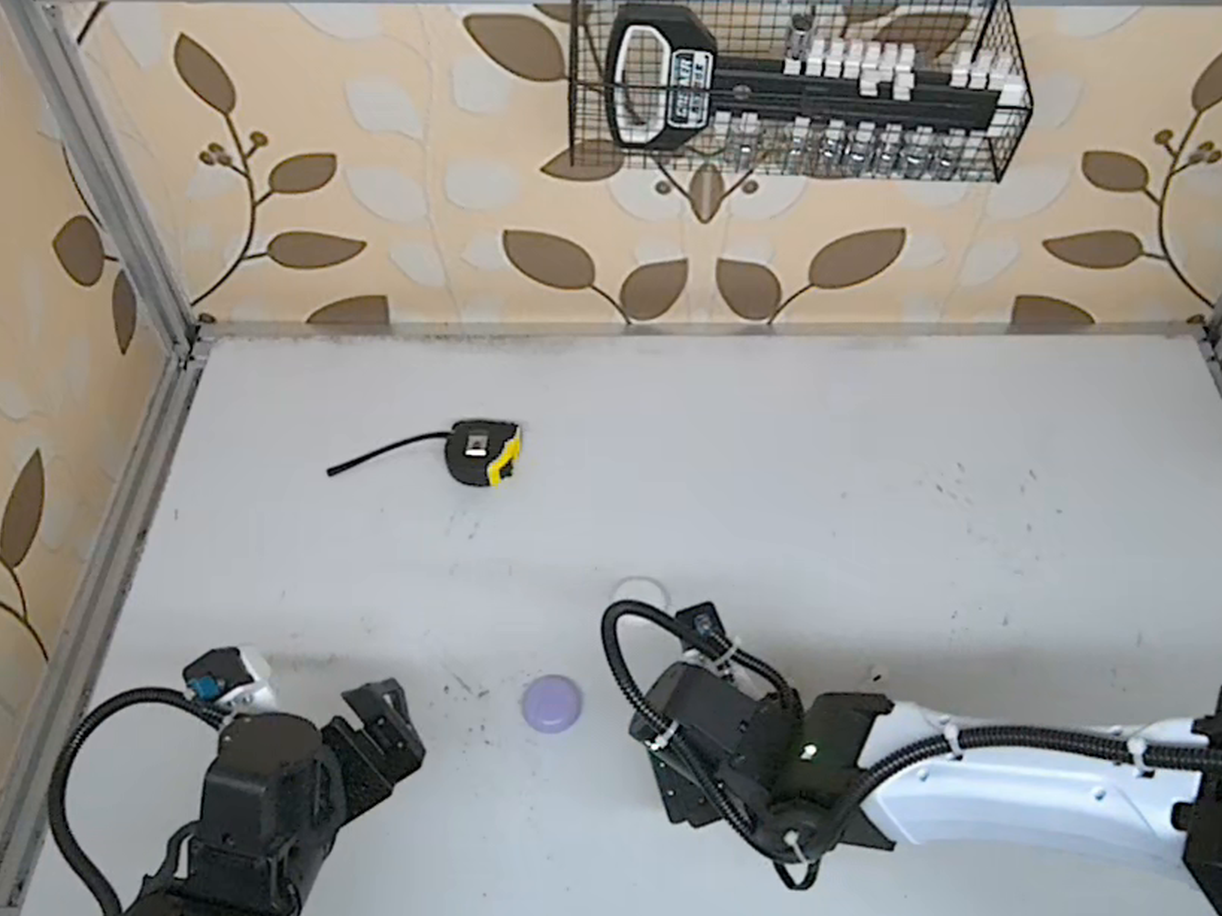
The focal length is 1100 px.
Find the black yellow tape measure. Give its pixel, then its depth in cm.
(475, 452), 108.0 cm
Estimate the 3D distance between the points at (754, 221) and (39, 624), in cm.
78.8
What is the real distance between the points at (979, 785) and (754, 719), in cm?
15.6
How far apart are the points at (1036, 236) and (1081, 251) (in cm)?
5.8
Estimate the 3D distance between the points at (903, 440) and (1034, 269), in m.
0.244
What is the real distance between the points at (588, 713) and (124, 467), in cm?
59.1
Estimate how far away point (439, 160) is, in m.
1.091
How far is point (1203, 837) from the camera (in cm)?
45.3
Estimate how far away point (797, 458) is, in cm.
110.6
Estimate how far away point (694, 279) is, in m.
1.215
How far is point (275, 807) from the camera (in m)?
0.607
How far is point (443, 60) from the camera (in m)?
1.009
